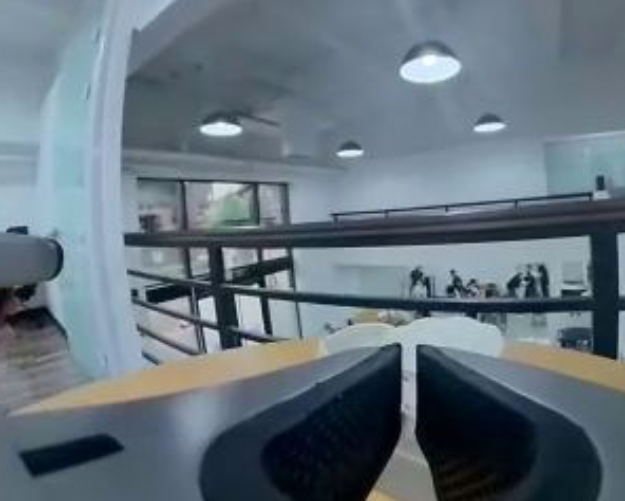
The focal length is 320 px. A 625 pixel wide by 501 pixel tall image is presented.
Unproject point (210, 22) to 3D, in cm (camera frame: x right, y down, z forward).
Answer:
(-131.3, -247.9, 317.1)

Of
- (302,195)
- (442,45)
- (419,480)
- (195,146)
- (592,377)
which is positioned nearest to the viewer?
(419,480)

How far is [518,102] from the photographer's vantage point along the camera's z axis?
426.2cm

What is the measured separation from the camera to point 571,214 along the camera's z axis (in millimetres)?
515

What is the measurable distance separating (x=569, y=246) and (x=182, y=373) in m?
5.999

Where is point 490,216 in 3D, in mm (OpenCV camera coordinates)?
(395, -68, 638)

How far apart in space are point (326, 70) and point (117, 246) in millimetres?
4096

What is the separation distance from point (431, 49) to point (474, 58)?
2.795m

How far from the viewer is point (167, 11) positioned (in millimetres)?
1412

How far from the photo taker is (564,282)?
4.600 metres

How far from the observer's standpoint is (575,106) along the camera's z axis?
3.670m

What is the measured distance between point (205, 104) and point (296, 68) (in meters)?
1.531

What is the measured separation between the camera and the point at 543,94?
3943 mm

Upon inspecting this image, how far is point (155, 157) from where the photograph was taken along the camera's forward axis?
438.0 cm

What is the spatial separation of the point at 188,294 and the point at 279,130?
3167 mm

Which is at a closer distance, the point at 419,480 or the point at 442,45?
the point at 419,480

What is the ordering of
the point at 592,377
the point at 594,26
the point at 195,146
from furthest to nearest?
the point at 195,146, the point at 594,26, the point at 592,377

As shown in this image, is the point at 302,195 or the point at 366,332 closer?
the point at 366,332

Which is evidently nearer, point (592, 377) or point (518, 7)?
point (592, 377)

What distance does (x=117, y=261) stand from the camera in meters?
1.653

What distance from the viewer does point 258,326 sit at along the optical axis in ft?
21.906

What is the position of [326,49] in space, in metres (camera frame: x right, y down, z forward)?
(0.059, -2.700, 3.891)

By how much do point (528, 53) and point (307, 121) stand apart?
3.698 meters
